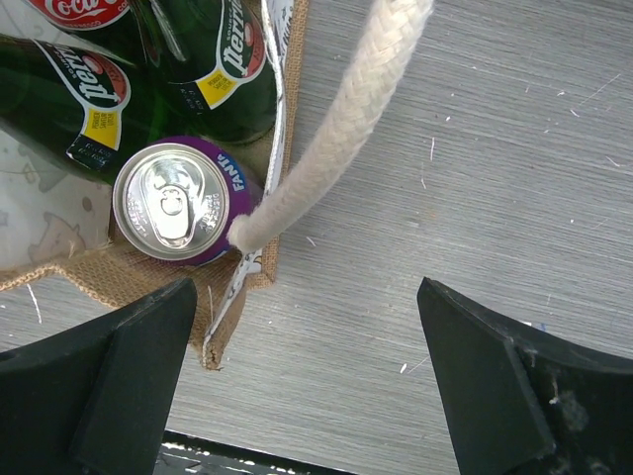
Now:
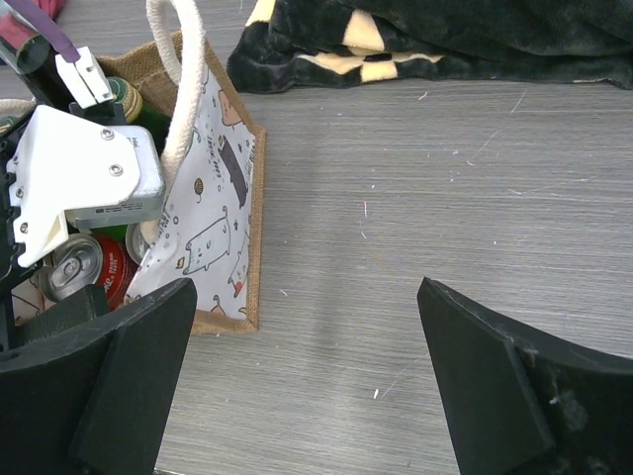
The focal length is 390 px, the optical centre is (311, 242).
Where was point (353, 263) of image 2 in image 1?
[404, 218]
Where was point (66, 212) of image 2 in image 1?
moved
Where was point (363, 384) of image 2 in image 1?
[391, 357]
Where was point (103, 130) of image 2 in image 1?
moved
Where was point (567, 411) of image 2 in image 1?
on the gripper
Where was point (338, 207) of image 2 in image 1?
[398, 139]
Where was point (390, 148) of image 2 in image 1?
[480, 68]
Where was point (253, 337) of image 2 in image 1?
[267, 292]
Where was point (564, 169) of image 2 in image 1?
out of view
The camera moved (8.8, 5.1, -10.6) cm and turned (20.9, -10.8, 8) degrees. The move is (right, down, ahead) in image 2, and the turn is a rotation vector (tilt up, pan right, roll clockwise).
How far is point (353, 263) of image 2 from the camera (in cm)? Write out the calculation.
In image 1: (404, 218)
Lens distortion: small
Without the rotation = (404, 218) rotated by (-20.9, 10.8, -8) degrees = (498, 347)
Shift in x = 498 - 353 = 145 px
Pixels from centre = 498 - 311 = 187 px
Depth = (focal length · move right - pixels from centre · move ahead) / shift = (390 · 8.8 - 187 · (-10.6)) / 145 = (3432 - (-1982.2)) / 145 = 5414.2 / 145 = 37.3 cm
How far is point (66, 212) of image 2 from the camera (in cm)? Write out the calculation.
In image 1: it moved, so can't triangulate
Estimated depth ≈ 17.4 cm
